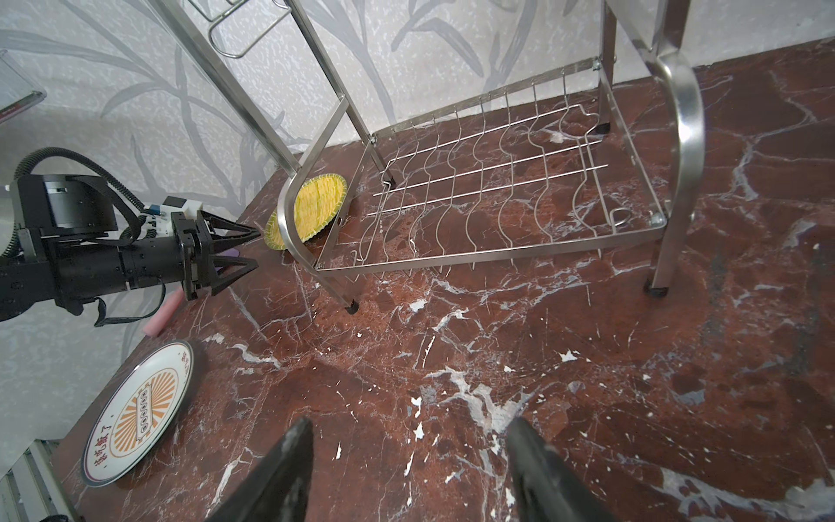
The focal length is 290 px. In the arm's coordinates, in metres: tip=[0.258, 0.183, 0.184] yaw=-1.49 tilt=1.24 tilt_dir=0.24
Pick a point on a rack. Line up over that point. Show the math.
Rack: at (682, 131)
Spot straight below the gripper: (503, 495)
Gap right in the image ≈ 0.156 m
Gap up in the image ≈ 0.137 m
Image right, in the arm's axes = (cos(yaw), sin(yaw)) = (cos(-1.49), sin(-1.49)) = (0.081, -0.997)
Image up, in the arm's axes = (-sin(yaw), cos(yaw)) = (0.997, 0.081)
Move = gap right × image right + gap up × image up = 0.156 × (0.081, -0.997) + 0.137 × (0.997, 0.081) = (0.149, -0.144) m
New position = tip + move = (0.258, 0.183) + (0.149, -0.144) = (0.407, 0.039) m
Length of the move = √(0.149² + (-0.144)²) = 0.207 m
Lined up already (within 0.02 m)? 0.207 ≥ 0.02, so no
